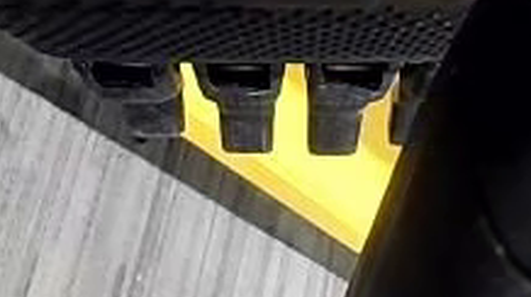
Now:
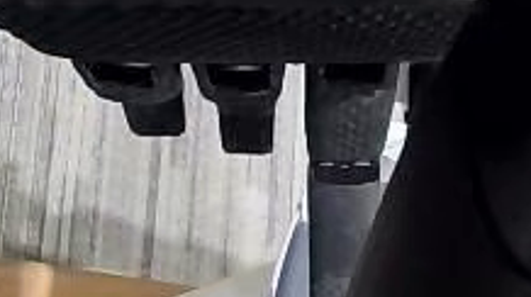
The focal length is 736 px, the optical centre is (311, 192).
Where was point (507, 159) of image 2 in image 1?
on the gripper
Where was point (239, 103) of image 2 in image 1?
on the gripper
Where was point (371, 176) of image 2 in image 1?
out of view
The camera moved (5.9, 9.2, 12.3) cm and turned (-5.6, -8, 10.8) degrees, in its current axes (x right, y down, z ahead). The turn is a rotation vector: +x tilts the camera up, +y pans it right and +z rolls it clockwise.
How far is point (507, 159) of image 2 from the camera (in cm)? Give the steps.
Same point in image 1: it moves with the camera, so can't triangulate
Depth by eye ~ 6.9 cm
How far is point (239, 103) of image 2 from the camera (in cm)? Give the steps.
Same point in image 1: it moves with the camera, so can't triangulate
Depth by eye ~ 14.8 cm
